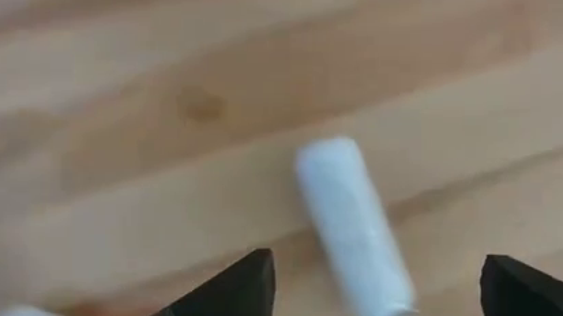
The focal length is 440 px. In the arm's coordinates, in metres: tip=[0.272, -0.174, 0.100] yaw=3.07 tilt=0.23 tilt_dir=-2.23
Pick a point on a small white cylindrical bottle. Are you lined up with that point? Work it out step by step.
Small white cylindrical bottle: at (356, 230)
Where the gripper would land: (338, 210)
Error right in the image ~ 0.007 m
Error up in the image ~ -0.010 m
Image right, in the arm's axes = (cos(yaw), sin(yaw)) = (cos(3.07), sin(3.07)) = (-0.997, 0.072)
Image up, in the arm's axes = (-sin(yaw), cos(yaw)) = (-0.072, -0.997)
Move = error right * image right + error up * image up = 0.007 * (-0.997, 0.072) + (-0.010) * (-0.072, -0.997) = (-0.006, 0.010) m
New position = tip + move = (0.272, -0.174) + (-0.006, 0.010) = (0.266, -0.164) m
Length of the move = sqrt((-0.006)**2 + 0.010**2) = 0.012 m
Lined up (within 0.02 m)? 0.012 < 0.02, so yes
